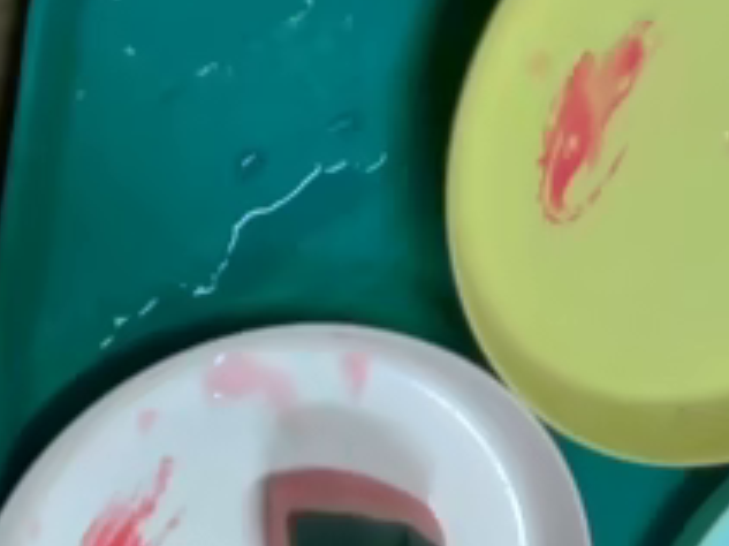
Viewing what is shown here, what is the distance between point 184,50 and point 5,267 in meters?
0.074

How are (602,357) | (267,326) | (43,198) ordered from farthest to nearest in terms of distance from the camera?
(602,357) → (267,326) → (43,198)

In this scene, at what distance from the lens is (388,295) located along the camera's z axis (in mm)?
327

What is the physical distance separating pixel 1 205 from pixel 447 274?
12.9cm

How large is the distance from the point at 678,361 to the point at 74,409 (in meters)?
0.183

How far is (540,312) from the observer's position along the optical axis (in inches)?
13.09

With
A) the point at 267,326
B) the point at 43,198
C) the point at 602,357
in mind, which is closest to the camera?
the point at 43,198

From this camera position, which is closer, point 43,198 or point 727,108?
point 43,198

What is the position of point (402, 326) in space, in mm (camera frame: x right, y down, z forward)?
(10, 16, 330)

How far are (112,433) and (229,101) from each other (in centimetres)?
9.6

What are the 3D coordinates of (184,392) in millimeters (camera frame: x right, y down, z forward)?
(-51, 33, 309)

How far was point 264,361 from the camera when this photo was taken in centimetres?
31.6

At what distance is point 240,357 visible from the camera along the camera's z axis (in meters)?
0.312

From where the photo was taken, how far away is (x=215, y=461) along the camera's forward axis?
0.317 m

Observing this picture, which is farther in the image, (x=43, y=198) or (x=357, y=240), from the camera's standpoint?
(x=357, y=240)

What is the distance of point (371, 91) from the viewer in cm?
31.3

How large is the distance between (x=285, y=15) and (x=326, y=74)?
1.9cm

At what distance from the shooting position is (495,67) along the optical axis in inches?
11.92

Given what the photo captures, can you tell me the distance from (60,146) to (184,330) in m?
0.061

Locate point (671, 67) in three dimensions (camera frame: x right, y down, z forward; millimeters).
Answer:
(85, -57, 328)

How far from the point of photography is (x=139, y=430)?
307mm

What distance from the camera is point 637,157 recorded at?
13.10 inches
